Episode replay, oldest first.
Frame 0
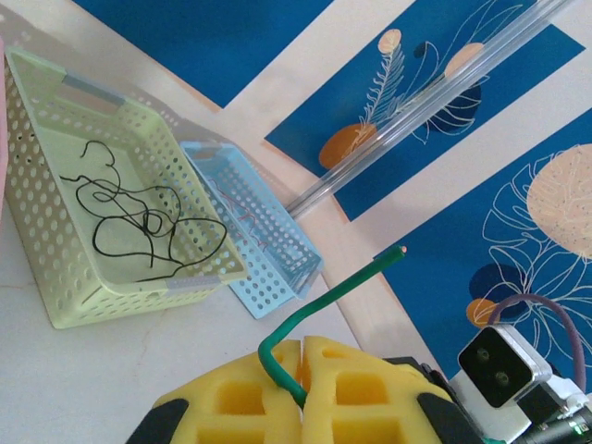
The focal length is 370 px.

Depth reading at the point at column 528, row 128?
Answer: 76.4 cm
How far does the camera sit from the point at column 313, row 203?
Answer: 98.4 cm
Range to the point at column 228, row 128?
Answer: 69.5 cm
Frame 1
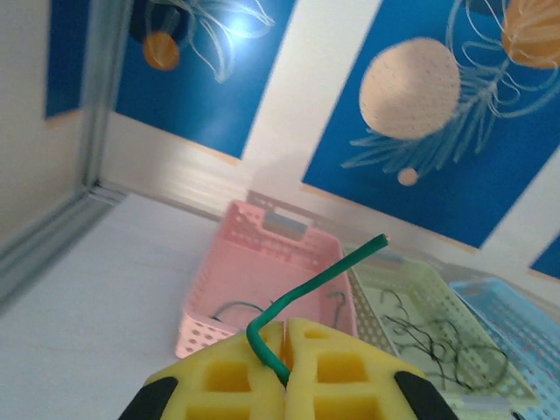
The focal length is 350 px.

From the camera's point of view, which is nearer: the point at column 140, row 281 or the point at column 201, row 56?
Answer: the point at column 140, row 281
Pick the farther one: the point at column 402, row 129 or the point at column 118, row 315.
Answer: the point at column 402, row 129
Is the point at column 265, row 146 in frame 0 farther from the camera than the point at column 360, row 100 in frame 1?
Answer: yes
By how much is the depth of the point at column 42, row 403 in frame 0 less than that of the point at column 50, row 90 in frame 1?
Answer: 21.7 cm
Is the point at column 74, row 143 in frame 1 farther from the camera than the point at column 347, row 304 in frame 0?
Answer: no
